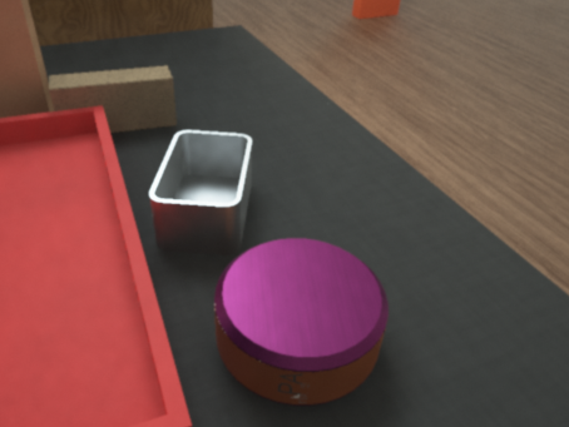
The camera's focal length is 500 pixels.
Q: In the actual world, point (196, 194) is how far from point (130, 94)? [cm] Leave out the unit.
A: 12
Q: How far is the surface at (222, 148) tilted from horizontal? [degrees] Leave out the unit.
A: 90
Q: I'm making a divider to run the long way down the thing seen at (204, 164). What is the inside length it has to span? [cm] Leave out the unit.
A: 8
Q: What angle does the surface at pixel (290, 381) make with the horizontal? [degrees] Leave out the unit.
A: 90
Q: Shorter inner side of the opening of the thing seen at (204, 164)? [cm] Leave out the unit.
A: 5
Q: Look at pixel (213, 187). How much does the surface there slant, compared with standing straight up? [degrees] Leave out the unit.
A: 90
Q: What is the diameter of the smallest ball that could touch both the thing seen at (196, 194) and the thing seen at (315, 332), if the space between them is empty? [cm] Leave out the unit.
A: 3
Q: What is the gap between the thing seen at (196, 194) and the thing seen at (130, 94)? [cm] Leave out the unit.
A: 8
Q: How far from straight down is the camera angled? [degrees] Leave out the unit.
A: 52
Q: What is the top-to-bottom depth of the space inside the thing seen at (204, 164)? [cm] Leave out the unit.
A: 4
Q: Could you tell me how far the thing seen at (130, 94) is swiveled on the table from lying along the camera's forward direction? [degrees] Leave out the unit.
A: 68
